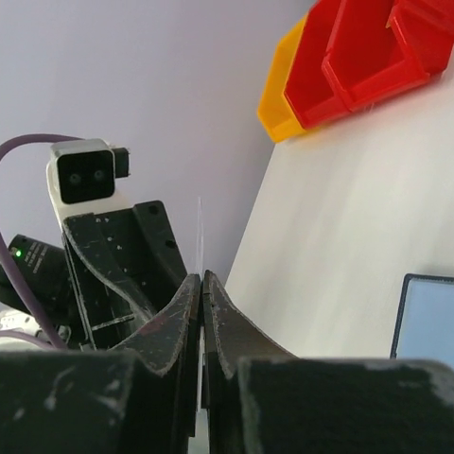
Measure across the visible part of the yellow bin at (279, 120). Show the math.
Physical size ≈ 18.4 cm
Edge pixels: (281, 140), (282, 39)
Apparent size = √((282 - 281)² + (140 - 39)²) = 101 px
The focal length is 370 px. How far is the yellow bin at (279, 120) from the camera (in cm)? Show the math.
Depth = focal length · physical size / apparent size = 370 · 18.4 / 101 = 67.4 cm
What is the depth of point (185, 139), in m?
0.790
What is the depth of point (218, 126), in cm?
79.8
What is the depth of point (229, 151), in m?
0.812
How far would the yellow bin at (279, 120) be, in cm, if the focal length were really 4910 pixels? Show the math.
Depth = focal length · physical size / apparent size = 4910 · 18.4 / 101 = 894.5 cm
